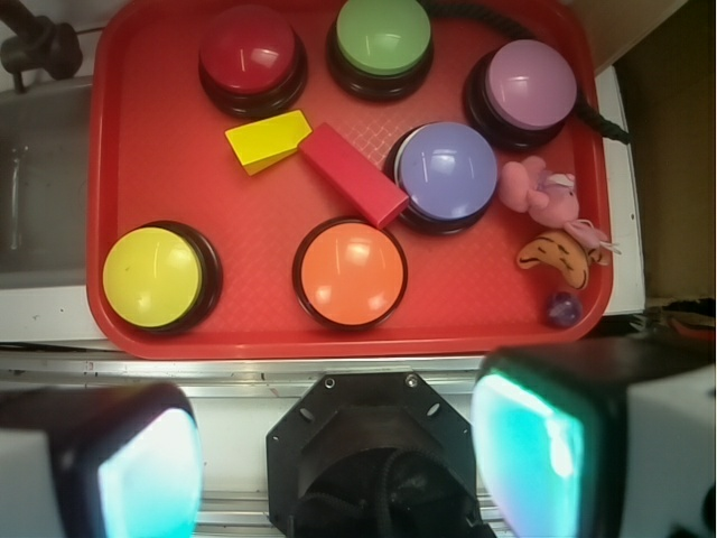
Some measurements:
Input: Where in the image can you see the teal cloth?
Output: No teal cloth visible
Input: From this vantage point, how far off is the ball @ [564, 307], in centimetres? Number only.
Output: 27.8
